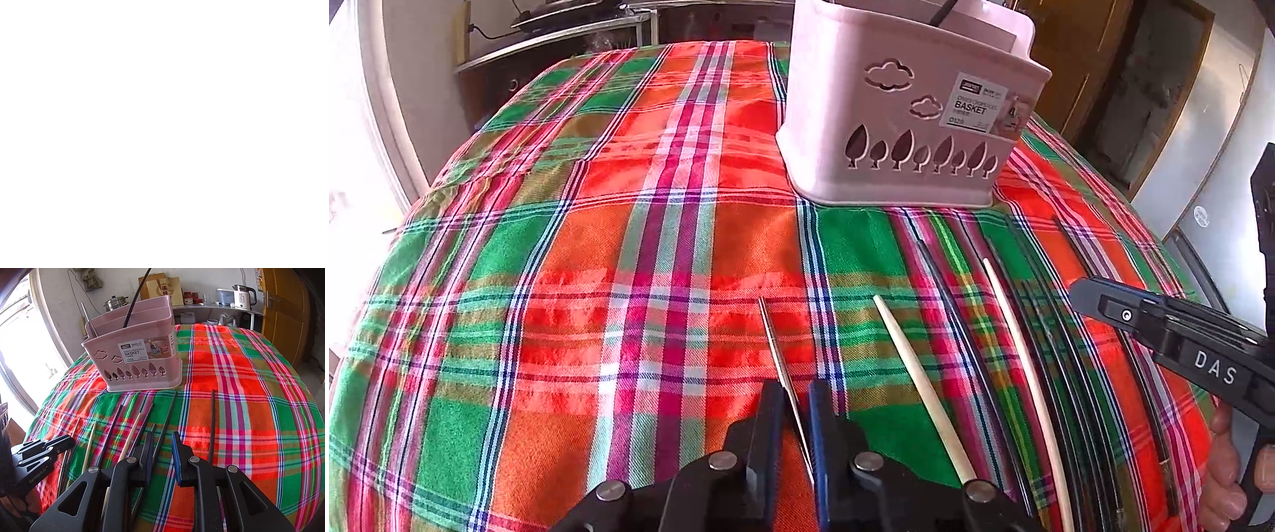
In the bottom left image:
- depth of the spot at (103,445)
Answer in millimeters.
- ~154 mm
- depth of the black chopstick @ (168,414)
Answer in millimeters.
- ~166 mm
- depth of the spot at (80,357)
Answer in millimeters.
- ~444 mm
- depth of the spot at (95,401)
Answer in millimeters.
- ~217 mm
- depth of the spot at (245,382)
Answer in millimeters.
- ~174 mm
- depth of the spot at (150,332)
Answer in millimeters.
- ~135 mm
